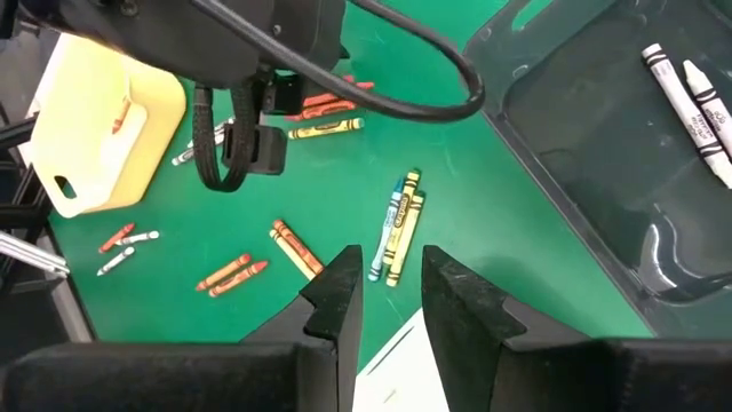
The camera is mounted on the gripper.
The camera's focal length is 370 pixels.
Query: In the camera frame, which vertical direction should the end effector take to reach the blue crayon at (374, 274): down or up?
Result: down
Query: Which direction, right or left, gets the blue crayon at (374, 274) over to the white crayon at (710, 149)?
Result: right
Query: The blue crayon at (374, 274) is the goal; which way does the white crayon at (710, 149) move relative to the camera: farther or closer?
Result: farther
